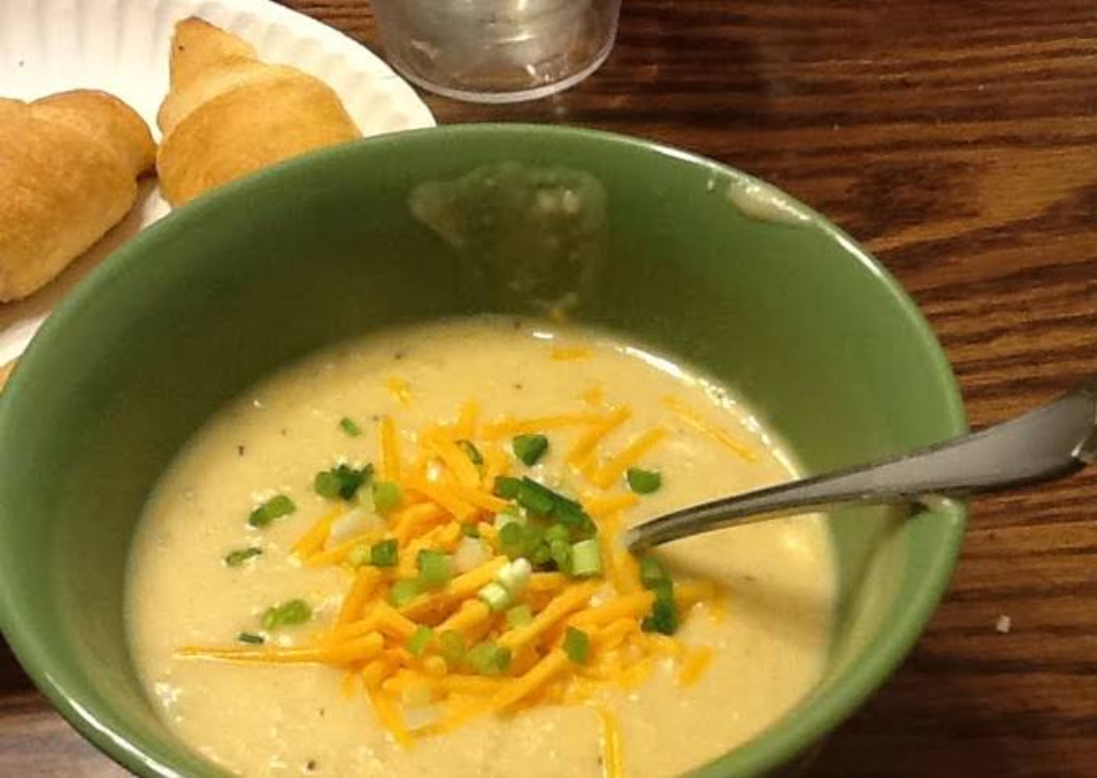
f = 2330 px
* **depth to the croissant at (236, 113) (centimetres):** 55.9
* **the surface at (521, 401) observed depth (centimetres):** 48.5
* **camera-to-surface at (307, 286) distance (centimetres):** 47.9
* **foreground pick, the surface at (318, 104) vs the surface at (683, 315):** surface at (683, 315)
